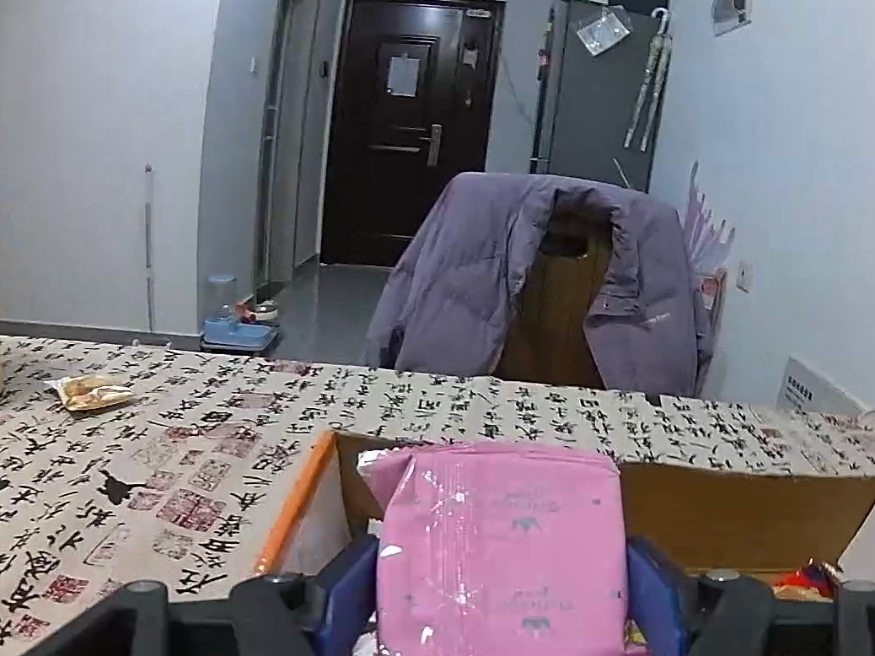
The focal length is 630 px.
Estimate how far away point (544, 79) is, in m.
2.760
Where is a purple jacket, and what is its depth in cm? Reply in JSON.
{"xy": [475, 271], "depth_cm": 109.1}
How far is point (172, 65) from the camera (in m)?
2.091
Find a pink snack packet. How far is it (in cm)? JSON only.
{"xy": [500, 575], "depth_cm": 13.7}
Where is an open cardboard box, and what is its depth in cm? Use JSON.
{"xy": [746, 507], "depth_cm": 33.0}
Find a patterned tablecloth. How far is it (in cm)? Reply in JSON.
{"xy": [189, 456], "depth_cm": 39.1}
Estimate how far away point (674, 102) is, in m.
2.532
